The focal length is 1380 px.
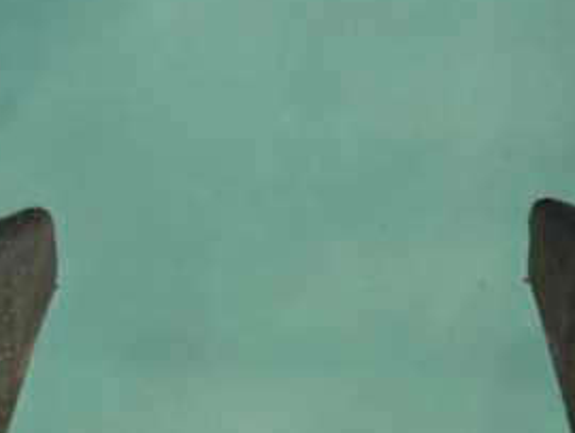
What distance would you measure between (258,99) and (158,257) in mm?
55

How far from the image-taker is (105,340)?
1.310ft

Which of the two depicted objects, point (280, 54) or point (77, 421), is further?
point (77, 421)

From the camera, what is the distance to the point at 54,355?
1.316 ft

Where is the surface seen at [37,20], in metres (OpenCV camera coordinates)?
(-0.065, -0.051, 0.361)

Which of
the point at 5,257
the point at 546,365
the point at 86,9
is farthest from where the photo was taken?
the point at 546,365

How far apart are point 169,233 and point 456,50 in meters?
0.094

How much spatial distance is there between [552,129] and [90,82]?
0.410 ft

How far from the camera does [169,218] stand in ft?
1.261

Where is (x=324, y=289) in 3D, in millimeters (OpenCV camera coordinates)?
(11, 21, 394)

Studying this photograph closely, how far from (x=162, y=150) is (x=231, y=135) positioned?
0.019 m

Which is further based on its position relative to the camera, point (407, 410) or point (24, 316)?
point (407, 410)

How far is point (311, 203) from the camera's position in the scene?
0.383m

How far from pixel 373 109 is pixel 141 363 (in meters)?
0.102

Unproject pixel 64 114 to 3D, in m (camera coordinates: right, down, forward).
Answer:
(-0.060, -0.027, 0.372)

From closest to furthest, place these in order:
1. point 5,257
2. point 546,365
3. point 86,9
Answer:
point 5,257 → point 86,9 → point 546,365

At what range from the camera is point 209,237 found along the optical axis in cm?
38.7

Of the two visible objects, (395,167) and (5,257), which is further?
(395,167)

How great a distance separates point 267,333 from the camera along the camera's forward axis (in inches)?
15.72

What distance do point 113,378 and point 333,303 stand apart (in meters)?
0.068

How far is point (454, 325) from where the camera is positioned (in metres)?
0.398

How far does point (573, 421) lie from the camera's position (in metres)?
0.140

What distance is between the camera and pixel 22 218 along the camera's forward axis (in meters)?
0.145
